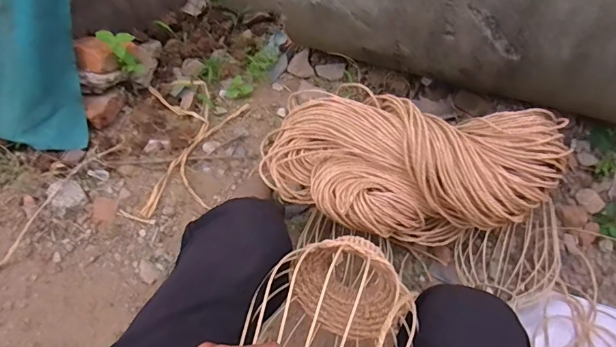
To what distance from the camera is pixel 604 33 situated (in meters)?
0.776

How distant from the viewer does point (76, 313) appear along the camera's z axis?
830 millimetres

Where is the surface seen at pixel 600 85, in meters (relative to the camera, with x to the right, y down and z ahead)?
(0.575, -0.172, 0.836)

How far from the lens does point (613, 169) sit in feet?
3.398

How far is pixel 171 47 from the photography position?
1.210 meters

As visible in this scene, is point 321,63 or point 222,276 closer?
point 222,276

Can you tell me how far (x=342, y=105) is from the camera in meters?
0.817

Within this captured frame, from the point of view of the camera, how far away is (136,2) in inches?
47.05

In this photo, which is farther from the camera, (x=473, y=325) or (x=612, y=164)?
(x=612, y=164)

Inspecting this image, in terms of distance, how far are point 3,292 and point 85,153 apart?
34.7 centimetres

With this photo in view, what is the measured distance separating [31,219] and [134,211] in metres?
0.208

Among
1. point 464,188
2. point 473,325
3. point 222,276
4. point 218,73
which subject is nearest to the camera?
point 473,325

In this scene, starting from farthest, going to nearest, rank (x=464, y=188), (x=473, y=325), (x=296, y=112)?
(x=296, y=112) → (x=464, y=188) → (x=473, y=325)

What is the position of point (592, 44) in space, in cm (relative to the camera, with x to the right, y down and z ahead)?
(53.2, -24.1, 79.5)

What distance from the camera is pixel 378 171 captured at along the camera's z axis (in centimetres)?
75.8

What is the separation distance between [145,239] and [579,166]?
1021 mm

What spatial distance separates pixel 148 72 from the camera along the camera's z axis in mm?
1169

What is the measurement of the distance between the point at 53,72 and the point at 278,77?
1.797ft

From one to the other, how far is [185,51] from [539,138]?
925 millimetres

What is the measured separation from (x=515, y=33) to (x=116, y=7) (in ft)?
3.257

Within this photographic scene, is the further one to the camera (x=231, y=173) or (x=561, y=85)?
(x=231, y=173)

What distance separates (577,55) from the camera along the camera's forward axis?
0.815 meters

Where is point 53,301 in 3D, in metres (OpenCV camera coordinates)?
(-0.502, 0.253, 0.839)
